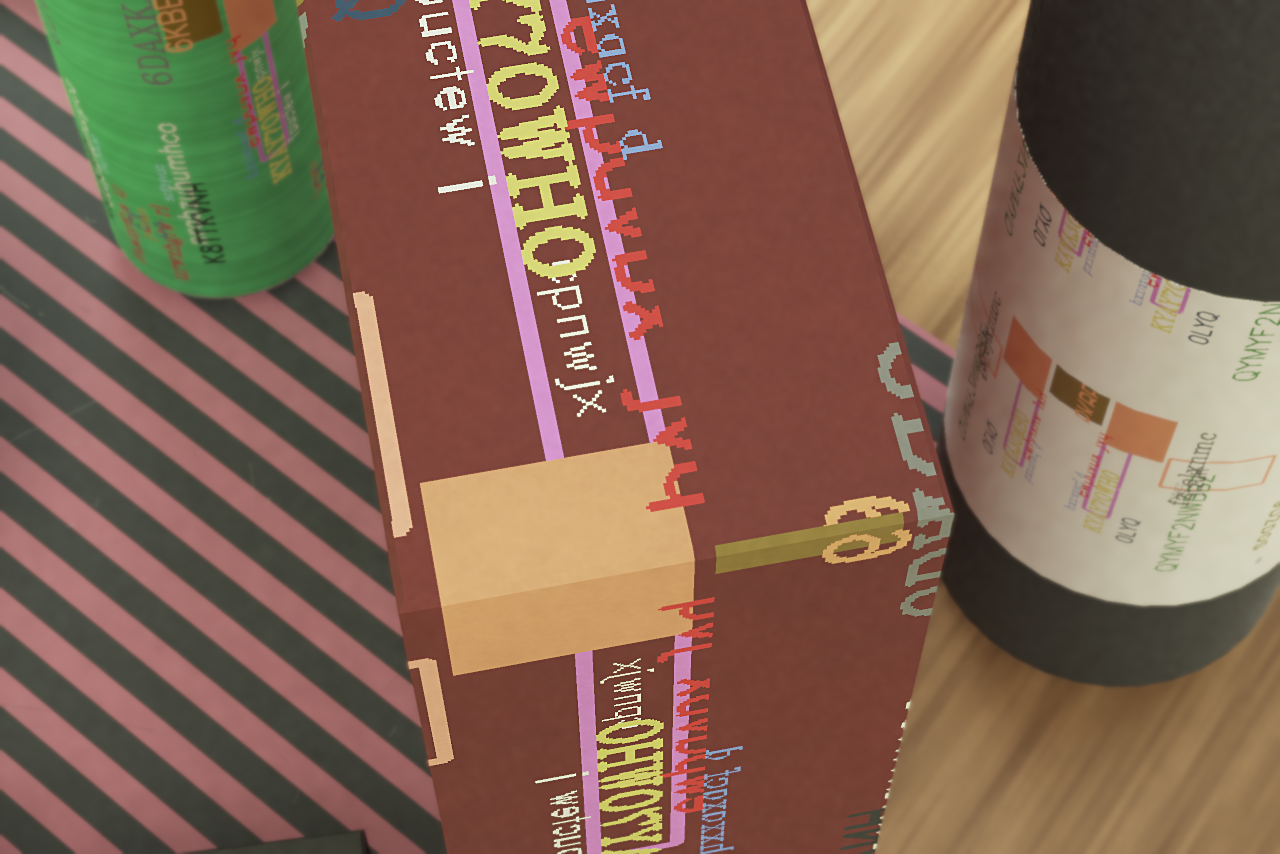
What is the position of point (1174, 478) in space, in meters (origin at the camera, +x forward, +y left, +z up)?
(0.439, -0.093, -0.009)

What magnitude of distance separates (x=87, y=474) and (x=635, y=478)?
0.33 meters

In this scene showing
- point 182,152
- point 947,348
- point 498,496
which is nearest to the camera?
point 498,496

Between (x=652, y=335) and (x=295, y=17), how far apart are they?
0.28 metres

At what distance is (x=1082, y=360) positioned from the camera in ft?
1.38

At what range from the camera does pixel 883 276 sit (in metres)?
0.25

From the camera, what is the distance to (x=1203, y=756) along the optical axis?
512 mm

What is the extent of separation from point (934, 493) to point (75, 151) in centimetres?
38.9

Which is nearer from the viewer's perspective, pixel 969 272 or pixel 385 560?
pixel 385 560

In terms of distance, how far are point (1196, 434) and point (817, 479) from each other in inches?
8.03

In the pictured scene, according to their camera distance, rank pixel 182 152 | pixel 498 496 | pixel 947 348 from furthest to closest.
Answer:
1. pixel 947 348
2. pixel 182 152
3. pixel 498 496

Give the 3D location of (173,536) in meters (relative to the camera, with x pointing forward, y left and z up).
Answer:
(0.536, 0.099, -0.023)

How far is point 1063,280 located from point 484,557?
19.8 centimetres

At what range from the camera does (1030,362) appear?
1.428 feet

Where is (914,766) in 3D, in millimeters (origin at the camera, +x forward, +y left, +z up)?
(511, -55, -69)

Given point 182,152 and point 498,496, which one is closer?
point 498,496

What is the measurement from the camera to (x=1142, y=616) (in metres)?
0.49

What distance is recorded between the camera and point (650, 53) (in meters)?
0.26

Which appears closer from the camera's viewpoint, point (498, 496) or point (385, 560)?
point (498, 496)

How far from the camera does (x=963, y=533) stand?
1.655 ft

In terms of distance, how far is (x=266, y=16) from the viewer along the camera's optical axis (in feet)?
1.60

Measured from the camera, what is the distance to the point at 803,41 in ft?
0.85

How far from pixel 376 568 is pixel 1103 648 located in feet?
0.50
